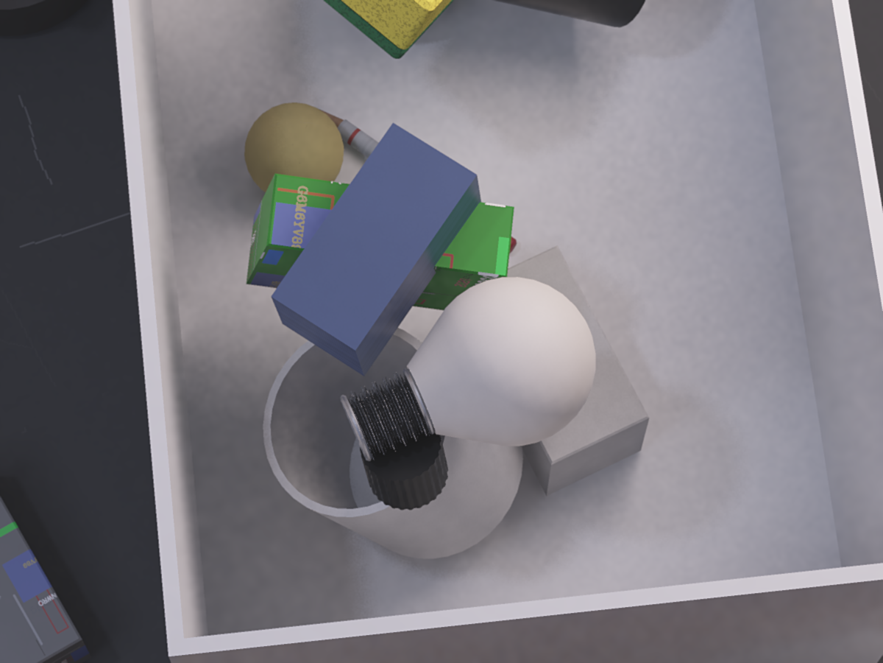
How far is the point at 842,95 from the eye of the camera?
107.9 cm

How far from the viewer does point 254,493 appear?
3.926 ft

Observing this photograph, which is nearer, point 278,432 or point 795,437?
point 278,432

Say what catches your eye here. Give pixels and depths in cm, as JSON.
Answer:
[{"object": "ball", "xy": [293, 144], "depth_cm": 119.9}, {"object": "block", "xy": [377, 249], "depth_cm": 106.4}]

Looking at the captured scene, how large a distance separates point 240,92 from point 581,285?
162 mm

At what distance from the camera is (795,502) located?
3.927 ft

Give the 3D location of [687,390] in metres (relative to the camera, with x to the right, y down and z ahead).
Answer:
(0.098, 0.024, 1.211)

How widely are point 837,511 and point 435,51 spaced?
252 millimetres

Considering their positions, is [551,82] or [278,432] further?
[551,82]

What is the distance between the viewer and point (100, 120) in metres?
1.247

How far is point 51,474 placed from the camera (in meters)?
1.202

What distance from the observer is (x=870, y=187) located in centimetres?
105.9

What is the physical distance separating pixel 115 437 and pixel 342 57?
0.185 meters

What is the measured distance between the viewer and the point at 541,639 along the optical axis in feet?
3.440

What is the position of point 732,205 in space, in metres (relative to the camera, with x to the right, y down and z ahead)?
(0.118, -0.051, 1.234)

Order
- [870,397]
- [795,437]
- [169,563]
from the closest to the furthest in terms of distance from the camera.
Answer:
[169,563] < [870,397] < [795,437]

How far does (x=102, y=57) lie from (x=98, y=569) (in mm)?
216

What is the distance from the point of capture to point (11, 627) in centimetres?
114.7
